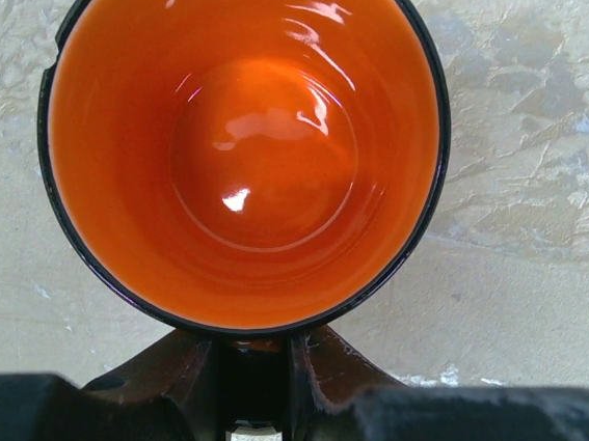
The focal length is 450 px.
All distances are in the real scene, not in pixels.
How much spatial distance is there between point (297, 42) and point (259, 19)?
1.2cm

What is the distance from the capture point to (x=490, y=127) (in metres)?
0.18

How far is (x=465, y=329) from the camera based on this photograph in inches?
7.29

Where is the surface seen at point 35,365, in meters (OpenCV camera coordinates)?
(-0.113, 0.064, 0.192)

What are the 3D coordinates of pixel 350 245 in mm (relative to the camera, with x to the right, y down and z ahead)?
(15, 7, 120)

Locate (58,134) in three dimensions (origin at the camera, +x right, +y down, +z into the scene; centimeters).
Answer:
(-5.1, -1.9, 9.5)

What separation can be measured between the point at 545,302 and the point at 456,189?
2.32 inches

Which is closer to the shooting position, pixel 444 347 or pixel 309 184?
pixel 309 184

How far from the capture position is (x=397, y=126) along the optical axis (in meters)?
0.11

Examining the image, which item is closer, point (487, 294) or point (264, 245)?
point (264, 245)

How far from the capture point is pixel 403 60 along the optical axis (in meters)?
0.10

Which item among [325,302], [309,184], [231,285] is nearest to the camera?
[325,302]

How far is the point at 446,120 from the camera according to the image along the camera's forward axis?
0.09 meters

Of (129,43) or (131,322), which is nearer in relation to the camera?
(129,43)

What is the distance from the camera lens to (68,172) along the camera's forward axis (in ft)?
0.32

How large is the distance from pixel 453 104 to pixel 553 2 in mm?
58

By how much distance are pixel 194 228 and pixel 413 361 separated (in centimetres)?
11.0

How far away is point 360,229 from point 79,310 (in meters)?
0.14

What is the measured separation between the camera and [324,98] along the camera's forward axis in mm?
135

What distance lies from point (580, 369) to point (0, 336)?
0.25 metres

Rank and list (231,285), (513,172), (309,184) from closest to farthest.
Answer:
(231,285) < (309,184) < (513,172)

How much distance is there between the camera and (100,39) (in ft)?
0.33

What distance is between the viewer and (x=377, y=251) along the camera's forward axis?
99 millimetres
